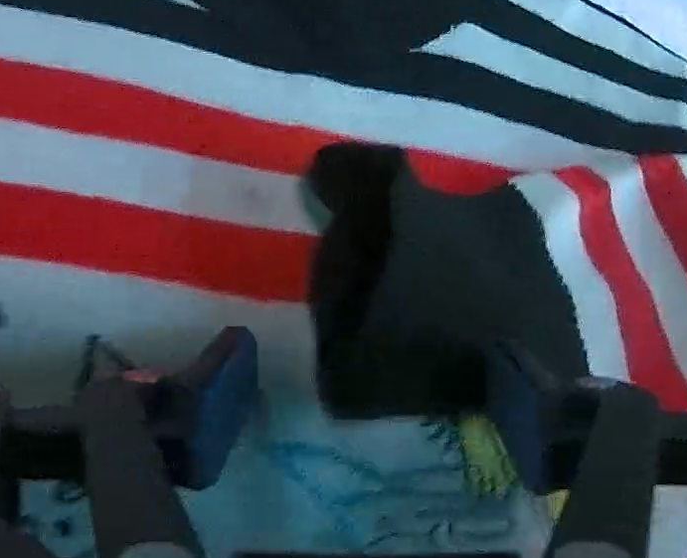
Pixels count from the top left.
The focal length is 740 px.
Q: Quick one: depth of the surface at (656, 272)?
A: About 21.4 centimetres
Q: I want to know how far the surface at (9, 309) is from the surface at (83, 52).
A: About 7.4 centimetres
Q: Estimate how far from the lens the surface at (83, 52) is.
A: About 17.8 centimetres
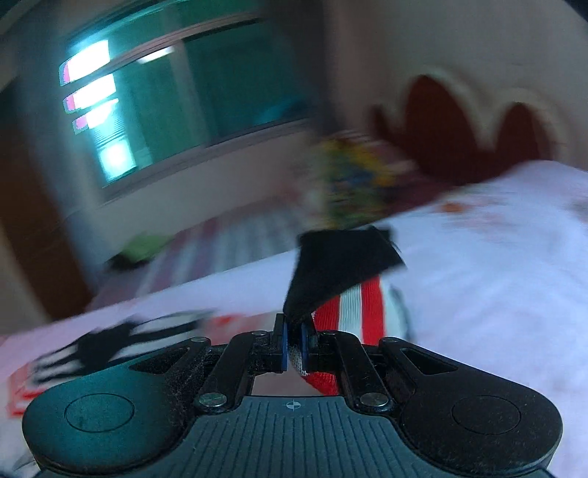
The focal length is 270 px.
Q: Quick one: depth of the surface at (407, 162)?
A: About 108.3 centimetres
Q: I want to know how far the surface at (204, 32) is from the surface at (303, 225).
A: About 146.7 centimetres
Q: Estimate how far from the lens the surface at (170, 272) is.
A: About 111.3 centimetres
